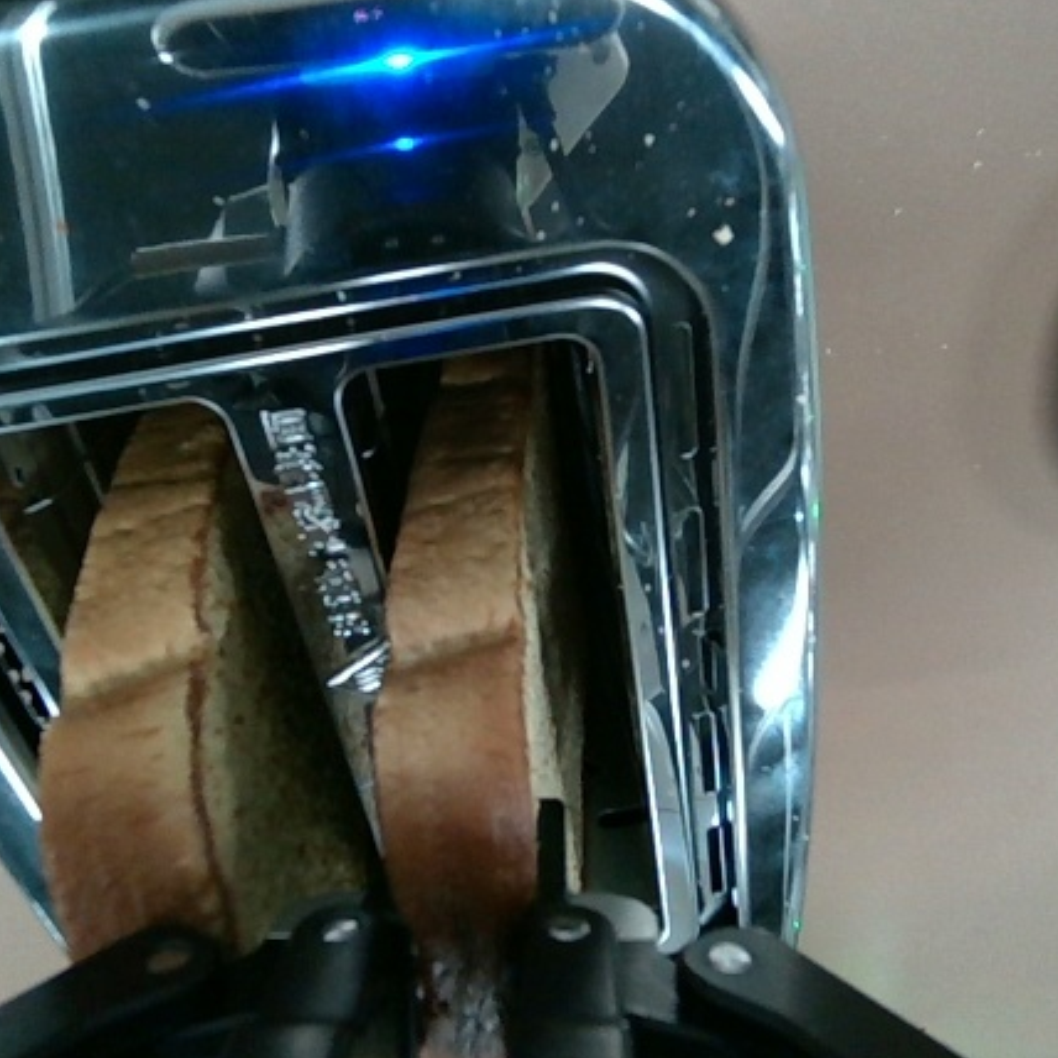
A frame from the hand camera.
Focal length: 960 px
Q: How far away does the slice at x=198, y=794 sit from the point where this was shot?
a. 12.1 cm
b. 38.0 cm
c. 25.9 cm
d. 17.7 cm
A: a
